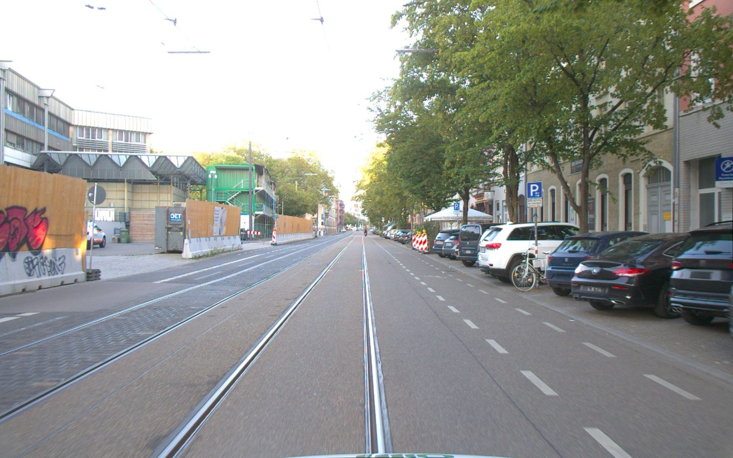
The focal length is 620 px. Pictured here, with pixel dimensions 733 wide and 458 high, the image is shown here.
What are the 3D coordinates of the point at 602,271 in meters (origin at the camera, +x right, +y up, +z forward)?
(4.19, -0.80, 11.21)

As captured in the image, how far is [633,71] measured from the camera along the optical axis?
45.2 feet

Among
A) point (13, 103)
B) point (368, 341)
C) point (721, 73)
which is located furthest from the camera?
point (13, 103)

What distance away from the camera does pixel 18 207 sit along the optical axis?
1546 cm

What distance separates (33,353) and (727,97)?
15.3 metres

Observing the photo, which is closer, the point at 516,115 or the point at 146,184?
the point at 516,115

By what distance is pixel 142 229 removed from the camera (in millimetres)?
50917

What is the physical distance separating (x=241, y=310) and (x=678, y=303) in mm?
7546

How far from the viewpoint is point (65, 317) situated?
429 inches

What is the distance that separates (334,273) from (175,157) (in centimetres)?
5009

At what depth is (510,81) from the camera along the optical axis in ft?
56.0

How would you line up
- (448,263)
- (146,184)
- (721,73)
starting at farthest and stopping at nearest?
(146,184) → (448,263) → (721,73)

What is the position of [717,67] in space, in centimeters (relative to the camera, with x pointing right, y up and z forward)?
(815, 355, 1454)

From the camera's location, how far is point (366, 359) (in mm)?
7265

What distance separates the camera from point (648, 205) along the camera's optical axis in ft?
76.8

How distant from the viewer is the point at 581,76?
14540 mm

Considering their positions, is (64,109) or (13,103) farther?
(64,109)

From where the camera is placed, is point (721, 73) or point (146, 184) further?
point (146, 184)

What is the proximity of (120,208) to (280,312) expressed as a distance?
64797 millimetres

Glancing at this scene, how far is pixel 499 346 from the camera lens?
323 inches

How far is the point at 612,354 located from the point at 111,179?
67.2 meters

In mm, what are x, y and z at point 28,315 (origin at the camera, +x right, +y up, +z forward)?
(-6155, -1548, 11039)

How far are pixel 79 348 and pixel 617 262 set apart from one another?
872 centimetres
